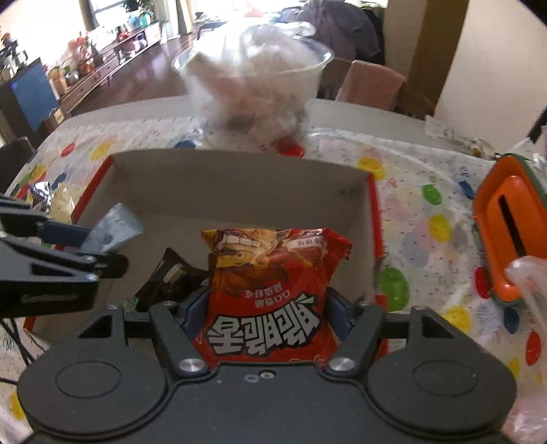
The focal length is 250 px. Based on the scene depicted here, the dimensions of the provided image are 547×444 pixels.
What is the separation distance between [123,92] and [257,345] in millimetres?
3195

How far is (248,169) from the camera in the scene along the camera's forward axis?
0.797 ft

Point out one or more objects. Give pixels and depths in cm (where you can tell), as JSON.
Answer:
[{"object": "red snack bag", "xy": [267, 294], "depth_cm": 12.3}, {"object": "clear plastic tub", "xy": [260, 89]}, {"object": "orange container", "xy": [506, 232]}, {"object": "dark wrapper", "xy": [171, 283], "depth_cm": 22.4}, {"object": "box", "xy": [239, 178], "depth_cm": 25.3}, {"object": "grey-blue sachet", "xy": [115, 229], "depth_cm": 17.3}]

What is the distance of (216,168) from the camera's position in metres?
0.25

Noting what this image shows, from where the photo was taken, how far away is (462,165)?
373mm

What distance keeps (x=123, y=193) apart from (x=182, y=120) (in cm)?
24.3

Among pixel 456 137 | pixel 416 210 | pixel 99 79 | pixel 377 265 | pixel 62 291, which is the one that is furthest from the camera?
pixel 99 79

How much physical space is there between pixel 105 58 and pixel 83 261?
137.48 inches

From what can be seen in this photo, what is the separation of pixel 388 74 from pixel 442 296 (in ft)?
1.89

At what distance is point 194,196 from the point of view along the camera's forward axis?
0.28m

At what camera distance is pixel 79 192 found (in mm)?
355

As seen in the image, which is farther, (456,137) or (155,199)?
(456,137)

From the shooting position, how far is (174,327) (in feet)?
0.24

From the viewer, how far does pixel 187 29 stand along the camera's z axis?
11.219 ft

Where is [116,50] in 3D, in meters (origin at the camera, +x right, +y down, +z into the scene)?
(-2.013, -2.418, 2.258)

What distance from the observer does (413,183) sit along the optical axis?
35.5cm

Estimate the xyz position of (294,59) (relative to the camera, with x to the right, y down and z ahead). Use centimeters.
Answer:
(3.3, -22.5, 27.5)
